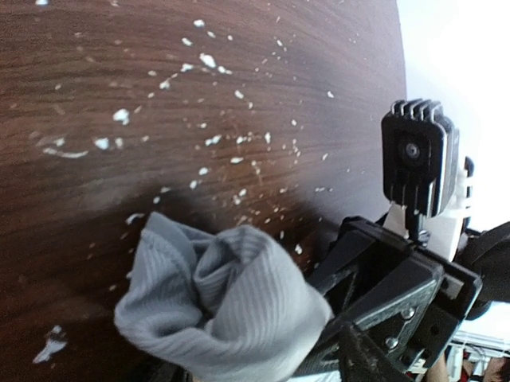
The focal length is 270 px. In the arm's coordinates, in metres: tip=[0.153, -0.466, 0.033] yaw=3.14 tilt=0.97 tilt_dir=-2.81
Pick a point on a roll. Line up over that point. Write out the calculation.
Roll: at (227, 306)
Spot straight below the gripper: (265, 335)
Gap right in the image ≈ -0.024 m
Gap up in the image ≈ 0.028 m
Image right, in the arm's axes = (cos(yaw), sin(yaw)) = (cos(3.14), sin(3.14)) = (-1.000, 0.002)
Image up, in the arm's axes = (-sin(yaw), cos(yaw)) = (-0.002, -1.000)
Move = gap right × image right + gap up × image up = -0.024 × (-1.000, 0.002) + 0.028 × (-0.002, -1.000) = (0.024, -0.028) m
Goal = tip + move = (0.153, -0.466) + (0.024, -0.028) = (0.177, -0.494) m
Distance to move = √(0.024² + (-0.028)²) = 0.037 m
Already lined up (within 0.02 m)? 0.037 ≥ 0.02, so no
